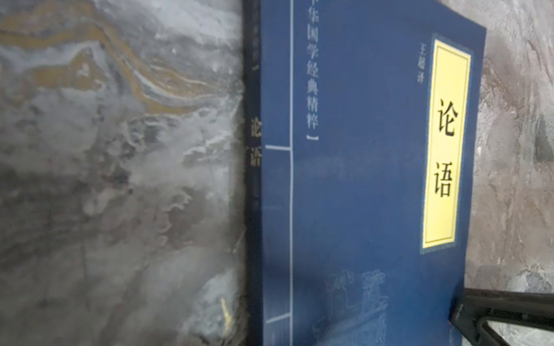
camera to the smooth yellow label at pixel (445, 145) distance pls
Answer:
Approx. 13.9 cm.
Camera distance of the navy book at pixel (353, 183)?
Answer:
Approx. 10.7 cm.
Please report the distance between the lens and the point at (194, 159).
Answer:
Approx. 8.8 cm.
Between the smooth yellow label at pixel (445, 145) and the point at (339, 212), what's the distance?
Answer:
Approx. 7.6 cm.
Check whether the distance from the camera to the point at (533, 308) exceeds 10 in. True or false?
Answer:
False.
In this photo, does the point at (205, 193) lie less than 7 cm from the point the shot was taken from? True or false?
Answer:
False.
